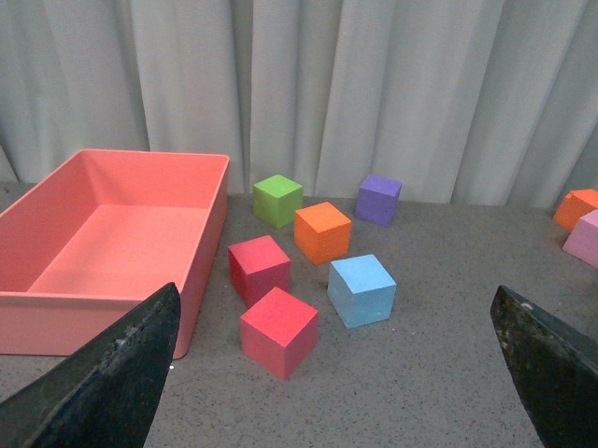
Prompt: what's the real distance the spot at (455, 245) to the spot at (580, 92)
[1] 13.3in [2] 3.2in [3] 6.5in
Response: [1] 13.3in

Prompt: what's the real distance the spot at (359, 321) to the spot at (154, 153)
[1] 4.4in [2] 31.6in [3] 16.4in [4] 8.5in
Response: [3] 16.4in

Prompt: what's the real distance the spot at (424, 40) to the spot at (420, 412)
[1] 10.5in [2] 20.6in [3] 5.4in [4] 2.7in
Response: [2] 20.6in

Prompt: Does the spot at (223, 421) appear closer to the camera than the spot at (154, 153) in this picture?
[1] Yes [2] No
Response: [1] Yes

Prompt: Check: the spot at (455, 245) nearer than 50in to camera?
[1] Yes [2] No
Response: [1] Yes

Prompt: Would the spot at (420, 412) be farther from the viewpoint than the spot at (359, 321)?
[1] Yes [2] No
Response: [2] No

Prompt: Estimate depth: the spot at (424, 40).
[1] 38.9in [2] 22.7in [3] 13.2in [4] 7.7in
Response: [2] 22.7in

